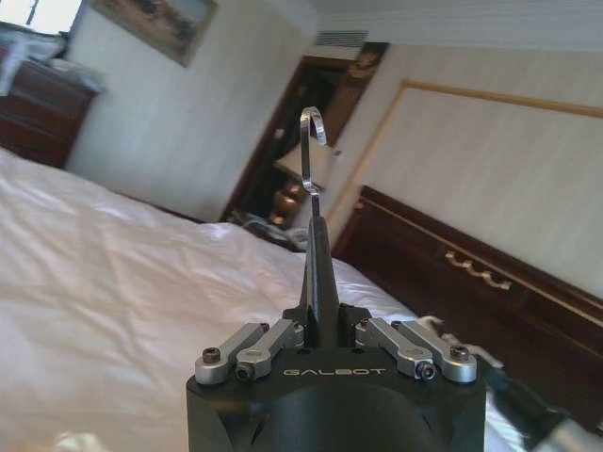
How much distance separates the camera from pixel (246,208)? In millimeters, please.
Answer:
Roughly 4032 millimeters.
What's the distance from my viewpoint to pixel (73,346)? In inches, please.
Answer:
It's about 25.6 inches away.
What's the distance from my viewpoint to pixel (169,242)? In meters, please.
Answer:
1.391 meters.
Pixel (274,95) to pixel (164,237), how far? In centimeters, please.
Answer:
The distance is about 287.5 centimeters.
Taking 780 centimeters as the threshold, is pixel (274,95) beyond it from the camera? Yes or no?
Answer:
No
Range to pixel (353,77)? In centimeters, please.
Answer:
310.2 centimeters or so.
